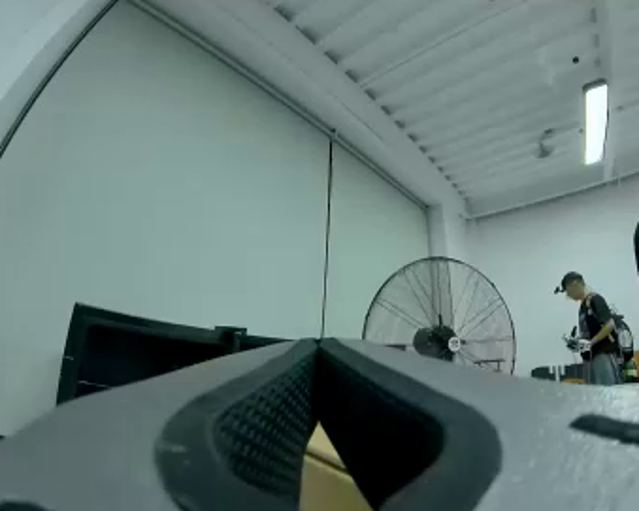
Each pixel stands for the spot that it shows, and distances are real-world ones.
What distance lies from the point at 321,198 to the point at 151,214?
1.238 m

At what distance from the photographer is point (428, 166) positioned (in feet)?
10.604

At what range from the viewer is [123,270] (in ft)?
3.519

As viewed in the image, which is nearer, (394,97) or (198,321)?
(198,321)

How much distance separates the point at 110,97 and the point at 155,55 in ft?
1.374

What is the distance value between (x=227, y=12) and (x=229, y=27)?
0.098 metres

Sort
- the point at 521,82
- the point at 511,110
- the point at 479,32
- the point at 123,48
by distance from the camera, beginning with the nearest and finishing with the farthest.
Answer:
1. the point at 123,48
2. the point at 479,32
3. the point at 521,82
4. the point at 511,110

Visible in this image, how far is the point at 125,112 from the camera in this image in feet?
3.621

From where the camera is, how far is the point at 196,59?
1.423 m

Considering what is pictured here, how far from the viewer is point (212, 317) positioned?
4.433ft

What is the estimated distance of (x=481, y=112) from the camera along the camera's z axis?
2396 millimetres

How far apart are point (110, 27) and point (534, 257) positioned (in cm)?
516.9

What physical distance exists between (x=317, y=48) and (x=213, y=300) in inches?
76.82

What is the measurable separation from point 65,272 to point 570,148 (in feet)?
15.320

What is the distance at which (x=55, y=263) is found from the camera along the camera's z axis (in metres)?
0.869

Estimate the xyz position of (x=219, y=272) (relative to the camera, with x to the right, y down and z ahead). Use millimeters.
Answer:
(-507, 95, 1415)

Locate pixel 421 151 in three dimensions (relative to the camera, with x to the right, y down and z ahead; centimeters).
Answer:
(120.4, -118.2, 306.9)

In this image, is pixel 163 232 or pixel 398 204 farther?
pixel 398 204

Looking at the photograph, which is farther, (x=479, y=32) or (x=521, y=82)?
(x=521, y=82)

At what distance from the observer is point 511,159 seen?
10.084ft

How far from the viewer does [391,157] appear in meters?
2.731

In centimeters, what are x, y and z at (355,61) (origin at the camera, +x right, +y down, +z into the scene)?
(30.7, -156.5, 196.3)

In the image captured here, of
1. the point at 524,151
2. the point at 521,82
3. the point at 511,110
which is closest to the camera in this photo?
the point at 521,82
